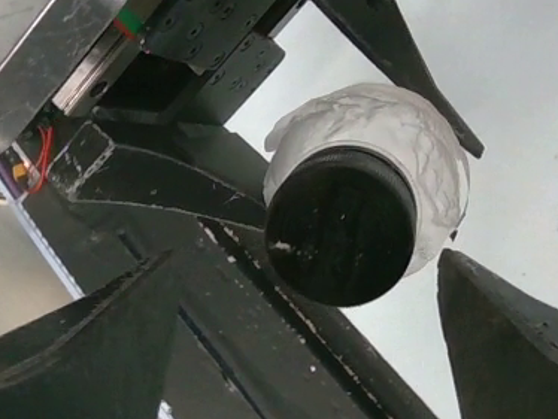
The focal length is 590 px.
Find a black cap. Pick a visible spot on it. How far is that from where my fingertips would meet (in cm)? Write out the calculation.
Where the fingertips would meet: at (306, 263), depth ≈ 14.9 cm
Black cap: at (342, 216), depth ≈ 11.4 cm
Forward = object depth − fingertip depth = 11.4 − 14.9 = -3.5 cm
Right of the fingertips ≈ 0.7 cm
Down from the fingertips ≈ -1.3 cm
Straight-line distance = √(forward² + right² + down²) = √((-3.5)² + 0.7² + (-1.3)²) = 3.8 cm
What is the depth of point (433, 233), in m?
0.141
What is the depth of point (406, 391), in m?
0.372
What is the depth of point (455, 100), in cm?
36.7
